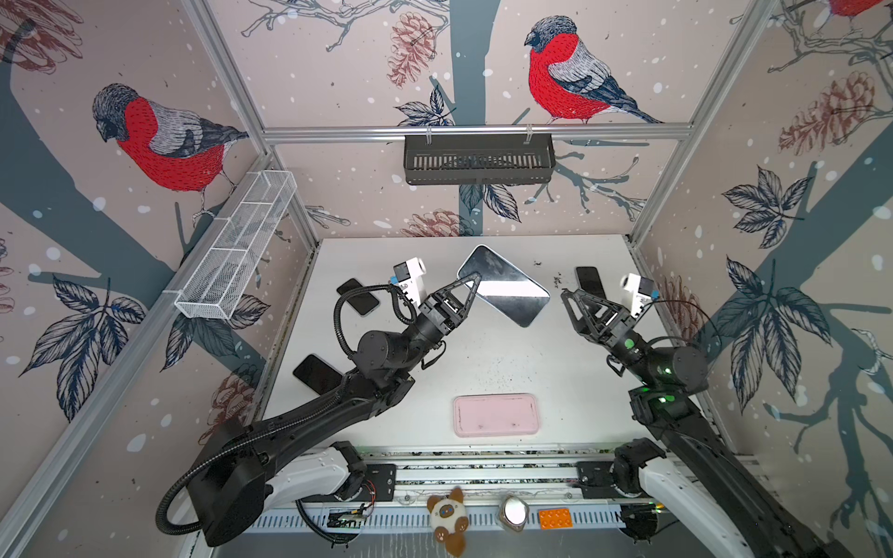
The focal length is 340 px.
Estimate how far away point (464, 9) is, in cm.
78.2
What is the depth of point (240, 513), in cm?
41.2
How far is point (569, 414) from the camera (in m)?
0.84
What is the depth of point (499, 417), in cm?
81.3
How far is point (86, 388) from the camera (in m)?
0.52
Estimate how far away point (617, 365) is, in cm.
59.6
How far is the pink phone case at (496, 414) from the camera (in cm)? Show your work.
True size ≈ 20.5 cm
Edge pixels: (453, 416), (538, 412)
Size in pixels = sqrt((538 - 453)^2 + (416 - 412)^2) = 85 px
Depth = focal length * true size / size in pixels = 340 * 20.5 / 85 = 82.0 cm
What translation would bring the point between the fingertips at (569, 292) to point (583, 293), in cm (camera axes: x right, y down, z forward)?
1.1, -0.1, -3.9
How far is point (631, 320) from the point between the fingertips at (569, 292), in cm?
10.9
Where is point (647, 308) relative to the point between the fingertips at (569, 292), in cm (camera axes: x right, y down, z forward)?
14.8, 3.1, 1.1
